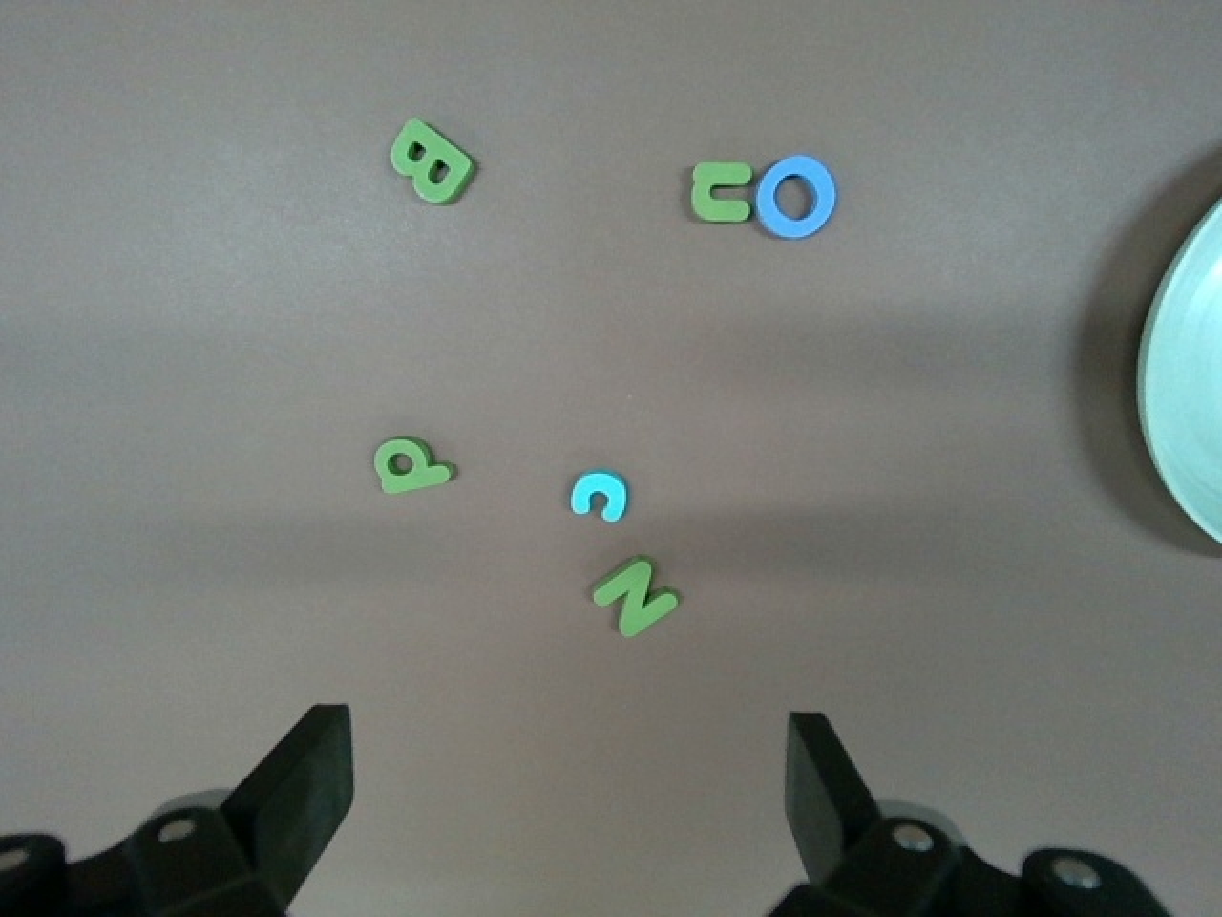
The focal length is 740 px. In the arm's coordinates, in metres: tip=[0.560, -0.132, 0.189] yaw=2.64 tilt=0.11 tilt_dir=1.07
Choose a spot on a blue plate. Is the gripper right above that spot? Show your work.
Blue plate: at (1180, 342)
Spot straight below the gripper: (594, 515)
Offset right in the image ≈ 0.268 m
Offset up in the image ≈ 0.076 m
Image right, in the arm's axes = (cos(yaw), sin(yaw)) = (cos(2.64), sin(2.64)) = (-0.877, 0.481)
Image up, in the arm's axes = (-sin(yaw), cos(yaw)) = (-0.481, -0.877)
Move = offset right × image right + offset up × image up = 0.268 × (-0.877, 0.481) + 0.076 × (-0.481, -0.877) = (-0.272, 0.062) m
Goal = tip + move = (0.560, -0.132) + (-0.272, 0.062) = (0.288, -0.070) m
Length of the move = √((-0.272)² + 0.062²) = 0.279 m
Lined up (within 0.02 m)? 0.279 ≥ 0.02, so no
